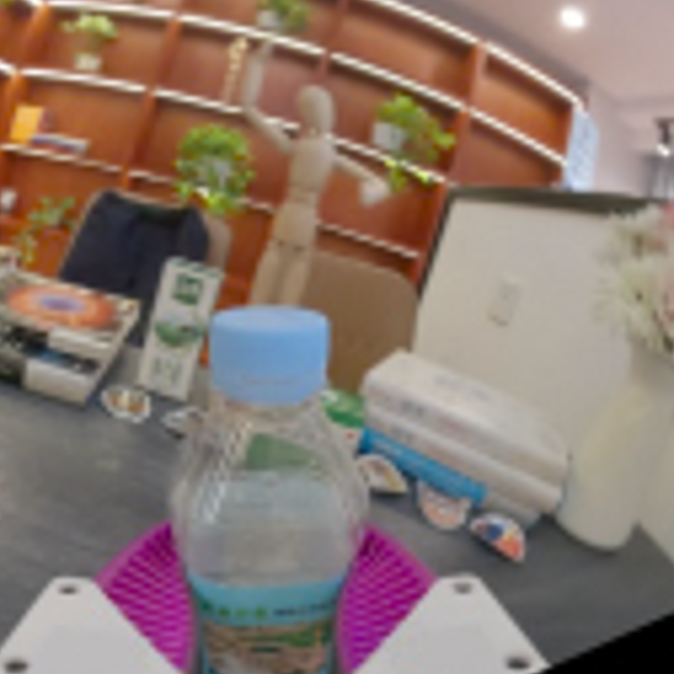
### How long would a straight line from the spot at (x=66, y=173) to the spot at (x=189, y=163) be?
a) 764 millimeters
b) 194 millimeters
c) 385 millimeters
a

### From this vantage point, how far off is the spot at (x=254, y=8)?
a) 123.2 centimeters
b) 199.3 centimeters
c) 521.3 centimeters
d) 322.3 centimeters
b

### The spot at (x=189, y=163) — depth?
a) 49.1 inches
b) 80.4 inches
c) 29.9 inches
b

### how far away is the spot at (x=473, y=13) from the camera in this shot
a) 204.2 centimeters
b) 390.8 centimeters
a

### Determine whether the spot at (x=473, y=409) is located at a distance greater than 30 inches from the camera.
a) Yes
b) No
b

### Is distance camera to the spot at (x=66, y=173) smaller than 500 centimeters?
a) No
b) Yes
b

